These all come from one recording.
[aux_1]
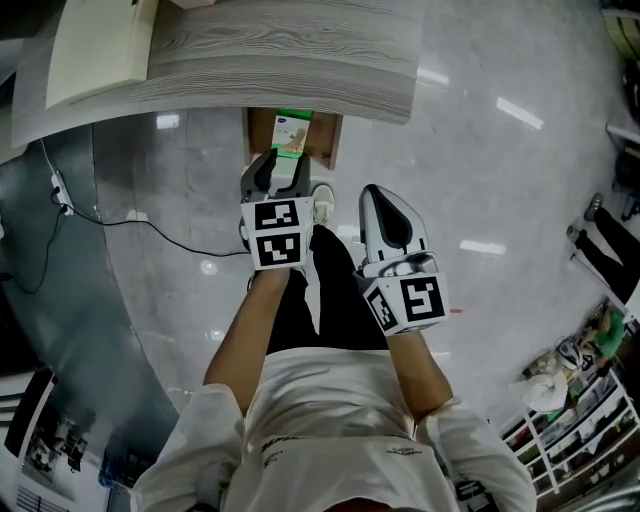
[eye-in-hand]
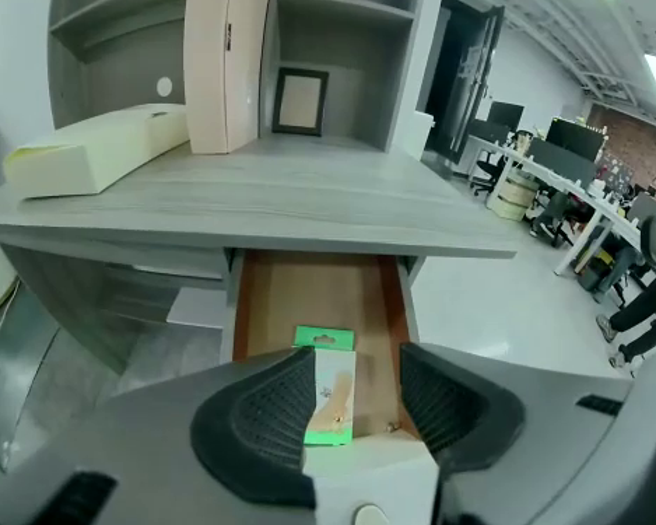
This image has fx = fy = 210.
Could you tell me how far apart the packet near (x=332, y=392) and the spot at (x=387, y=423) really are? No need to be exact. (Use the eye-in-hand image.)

3 inches

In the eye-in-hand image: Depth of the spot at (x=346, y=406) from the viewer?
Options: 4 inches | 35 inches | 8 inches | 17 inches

8 inches

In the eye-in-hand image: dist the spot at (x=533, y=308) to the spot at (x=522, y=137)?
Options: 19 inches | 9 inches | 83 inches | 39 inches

83 inches

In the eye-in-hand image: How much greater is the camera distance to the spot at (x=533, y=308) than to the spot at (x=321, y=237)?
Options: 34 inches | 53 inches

34 inches

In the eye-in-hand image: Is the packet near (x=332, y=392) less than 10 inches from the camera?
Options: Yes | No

Yes

